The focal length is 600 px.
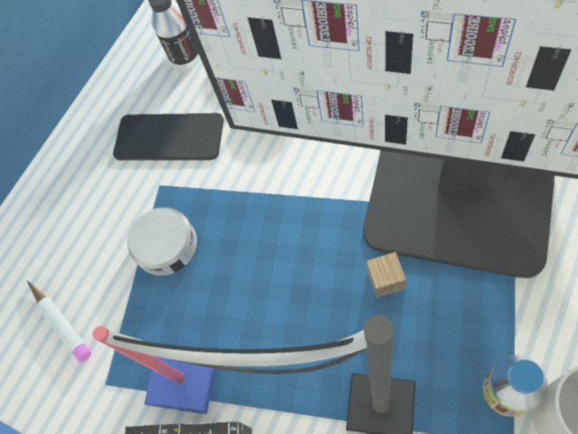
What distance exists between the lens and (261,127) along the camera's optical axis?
27.61 inches

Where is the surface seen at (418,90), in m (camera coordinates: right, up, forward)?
(0.122, 0.119, 0.563)

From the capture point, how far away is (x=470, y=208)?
29.18 inches

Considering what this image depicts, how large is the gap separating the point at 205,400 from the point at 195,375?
31 mm

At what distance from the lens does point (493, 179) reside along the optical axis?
29.65 inches

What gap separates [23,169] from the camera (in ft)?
3.175

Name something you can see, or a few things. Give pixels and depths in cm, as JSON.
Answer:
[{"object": "can", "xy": [162, 241], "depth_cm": 75.6}, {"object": "cube", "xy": [386, 274], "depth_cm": 69.5}, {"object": "phone", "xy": [169, 136], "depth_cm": 85.7}, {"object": "bottle", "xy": [173, 34], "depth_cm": 84.4}]

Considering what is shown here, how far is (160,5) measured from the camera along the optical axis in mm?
806

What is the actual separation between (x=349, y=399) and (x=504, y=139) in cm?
32.5

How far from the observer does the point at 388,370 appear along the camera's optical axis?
0.436 metres

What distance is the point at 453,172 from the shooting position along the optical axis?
70.1 cm

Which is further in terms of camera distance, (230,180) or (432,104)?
(230,180)

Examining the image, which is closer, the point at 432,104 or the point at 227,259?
the point at 432,104

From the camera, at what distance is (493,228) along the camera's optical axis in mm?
726

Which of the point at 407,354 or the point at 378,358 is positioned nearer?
the point at 378,358

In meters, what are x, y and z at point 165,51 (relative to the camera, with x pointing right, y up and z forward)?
(-0.183, 0.246, 0.883)

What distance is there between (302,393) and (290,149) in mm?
330

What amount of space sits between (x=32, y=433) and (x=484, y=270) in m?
0.577
